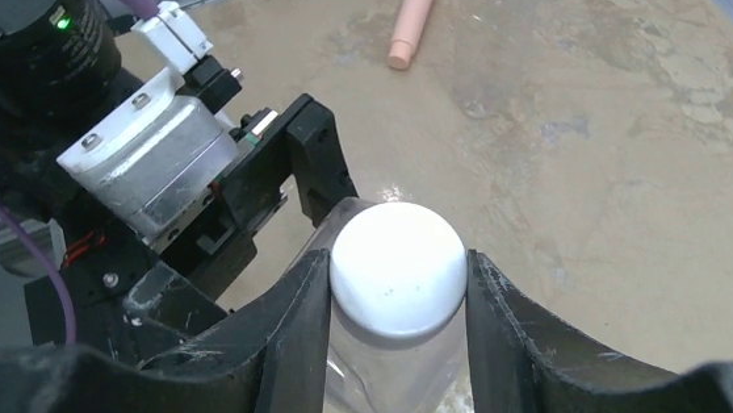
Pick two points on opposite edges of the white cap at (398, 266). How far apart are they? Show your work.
True size ≈ 3.6 cm
Opposite edges: (398, 203), (398, 338)
Size in the image = 338 - 203 = 135 px
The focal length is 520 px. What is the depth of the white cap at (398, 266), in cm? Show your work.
Distance from the camera = focal length × true size / size in the image = 520 × 3.6 / 135 = 13.9 cm
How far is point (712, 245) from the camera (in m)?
0.504
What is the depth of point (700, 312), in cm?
47.8
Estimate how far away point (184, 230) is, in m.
0.235
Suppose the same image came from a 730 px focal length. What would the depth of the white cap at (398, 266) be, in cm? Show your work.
Distance from the camera = focal length × true size / size in the image = 730 × 3.6 / 135 = 19.5 cm
